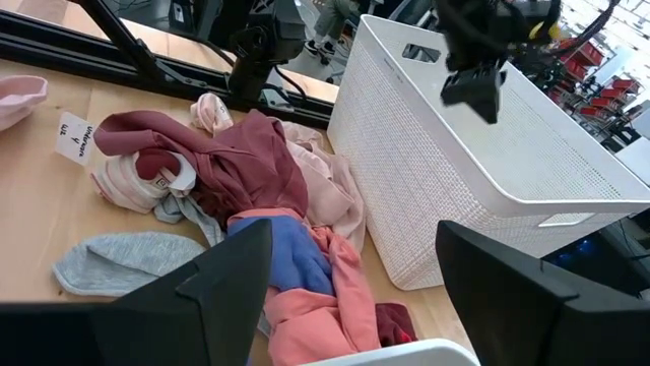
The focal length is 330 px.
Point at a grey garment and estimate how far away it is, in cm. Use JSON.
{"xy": [175, 208], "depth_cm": 34.6}
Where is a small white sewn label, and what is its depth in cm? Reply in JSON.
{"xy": [75, 141], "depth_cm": 35.7}
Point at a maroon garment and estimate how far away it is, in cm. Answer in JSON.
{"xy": [249, 174], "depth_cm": 33.8}
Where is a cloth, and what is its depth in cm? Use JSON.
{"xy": [23, 89], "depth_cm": 32.5}
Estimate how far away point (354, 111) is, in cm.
51.2
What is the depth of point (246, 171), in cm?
33.7
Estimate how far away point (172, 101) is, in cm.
47.8
